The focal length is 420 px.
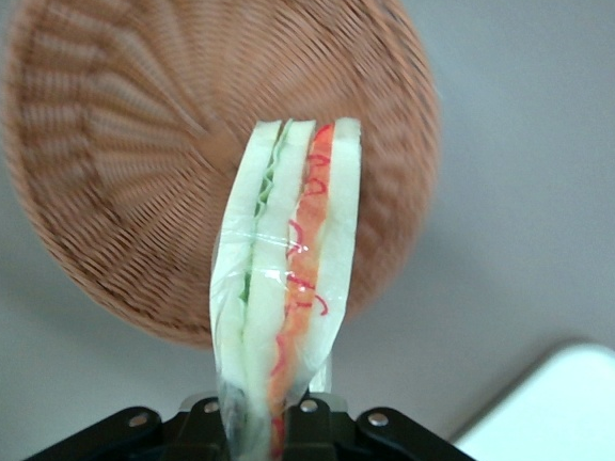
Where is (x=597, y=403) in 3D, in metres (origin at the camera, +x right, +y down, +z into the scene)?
(0.246, 0.148, 0.348)

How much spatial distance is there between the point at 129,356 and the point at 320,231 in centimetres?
32.5

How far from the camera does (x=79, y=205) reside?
32.0 centimetres

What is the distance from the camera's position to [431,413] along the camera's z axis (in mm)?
370

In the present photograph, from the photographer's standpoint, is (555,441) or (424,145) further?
(555,441)

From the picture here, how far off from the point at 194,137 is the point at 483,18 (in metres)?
0.22

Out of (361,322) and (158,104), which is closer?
(158,104)

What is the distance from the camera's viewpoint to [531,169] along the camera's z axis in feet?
0.99

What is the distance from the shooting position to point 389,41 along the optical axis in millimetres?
237

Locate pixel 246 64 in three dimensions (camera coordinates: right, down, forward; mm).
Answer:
(-43, -117, 294)

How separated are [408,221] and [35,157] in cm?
26.7

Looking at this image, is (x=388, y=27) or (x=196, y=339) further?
(x=196, y=339)

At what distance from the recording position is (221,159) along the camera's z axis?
1.031ft

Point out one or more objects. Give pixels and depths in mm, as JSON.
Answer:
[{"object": "empty basket", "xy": [121, 161], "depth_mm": 322}, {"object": "sandwich", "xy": [285, 312], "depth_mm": 128}, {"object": "tray", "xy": [563, 417], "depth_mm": 355}]

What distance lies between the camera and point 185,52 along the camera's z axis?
297 mm

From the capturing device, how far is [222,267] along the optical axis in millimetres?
136

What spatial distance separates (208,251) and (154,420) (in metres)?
0.23

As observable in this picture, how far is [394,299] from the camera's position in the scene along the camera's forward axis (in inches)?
13.45
